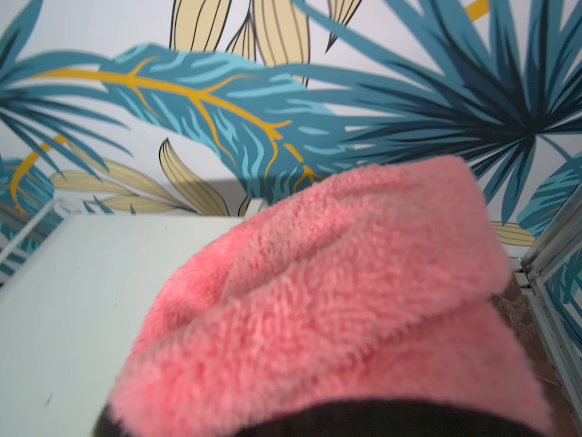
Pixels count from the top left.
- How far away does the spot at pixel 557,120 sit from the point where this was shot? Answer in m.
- 0.291 metres
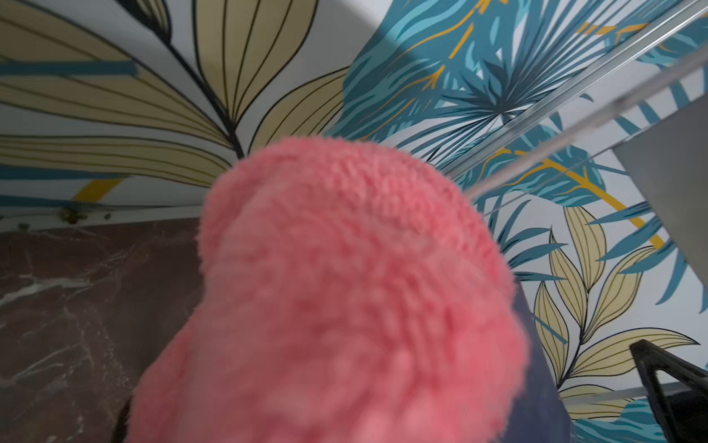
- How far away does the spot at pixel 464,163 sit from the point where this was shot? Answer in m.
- 0.715 metres
